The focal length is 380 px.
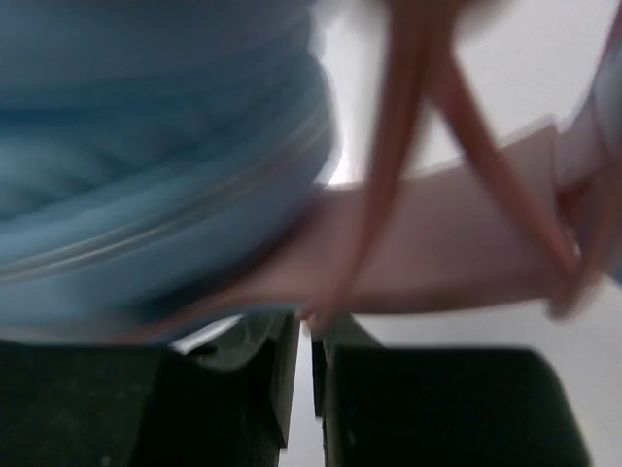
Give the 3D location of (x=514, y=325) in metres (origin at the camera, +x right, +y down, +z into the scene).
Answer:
(0.158, 0.077, 0.307)

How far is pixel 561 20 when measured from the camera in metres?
0.31

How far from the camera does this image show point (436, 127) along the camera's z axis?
0.34 m

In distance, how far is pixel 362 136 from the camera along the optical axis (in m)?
0.35

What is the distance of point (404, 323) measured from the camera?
1.089 ft

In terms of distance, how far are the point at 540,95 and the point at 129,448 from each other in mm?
369

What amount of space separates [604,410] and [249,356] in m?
0.33

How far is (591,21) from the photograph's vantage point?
0.31m

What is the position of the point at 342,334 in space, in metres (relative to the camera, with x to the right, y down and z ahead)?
(0.005, 0.023, 0.086)

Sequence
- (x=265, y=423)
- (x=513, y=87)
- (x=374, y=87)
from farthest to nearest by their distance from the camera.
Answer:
1. (x=374, y=87)
2. (x=513, y=87)
3. (x=265, y=423)

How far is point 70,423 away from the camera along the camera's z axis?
0.03m

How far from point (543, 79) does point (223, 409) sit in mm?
362

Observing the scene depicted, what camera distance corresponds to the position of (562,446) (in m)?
0.03

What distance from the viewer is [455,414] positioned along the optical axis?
30 millimetres

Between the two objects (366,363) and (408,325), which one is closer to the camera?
(366,363)

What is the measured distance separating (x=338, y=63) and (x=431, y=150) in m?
0.12

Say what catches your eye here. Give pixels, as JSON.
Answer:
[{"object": "ear cup", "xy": [146, 146]}, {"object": "thin pink cable", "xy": [398, 175]}]
